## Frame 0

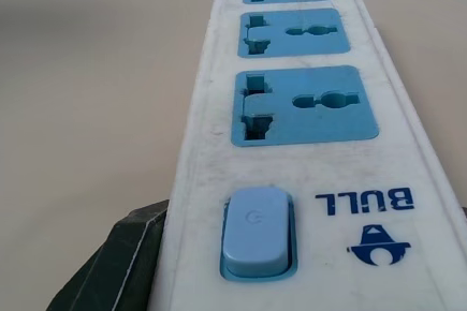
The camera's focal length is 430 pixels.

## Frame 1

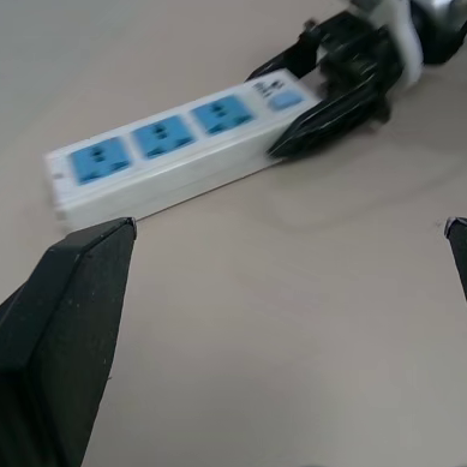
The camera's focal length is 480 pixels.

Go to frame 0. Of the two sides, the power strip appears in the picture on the right.
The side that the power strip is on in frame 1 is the left.
